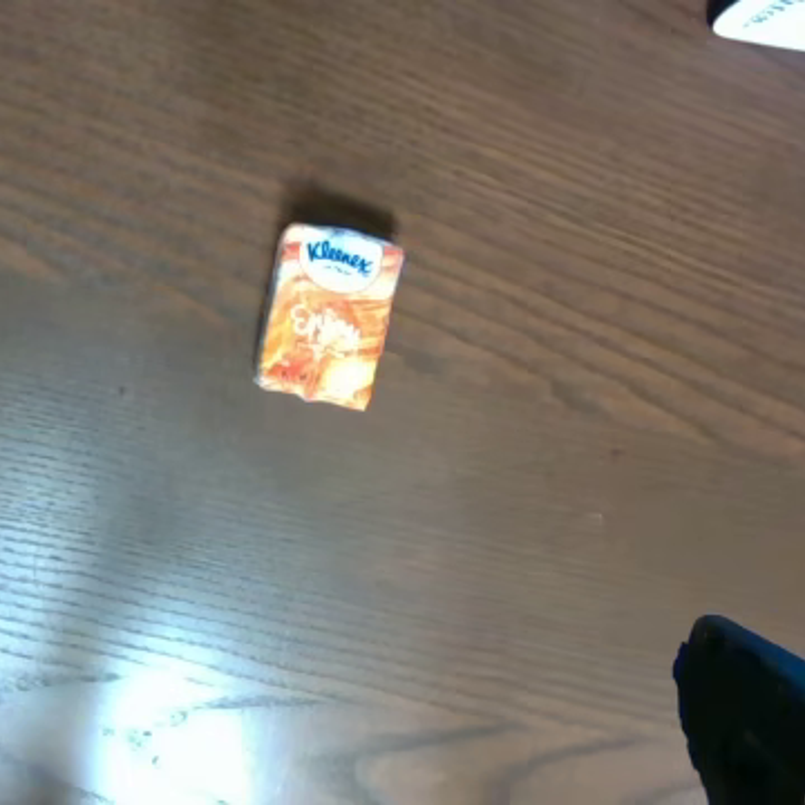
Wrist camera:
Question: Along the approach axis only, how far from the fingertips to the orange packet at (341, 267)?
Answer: 23.4 cm

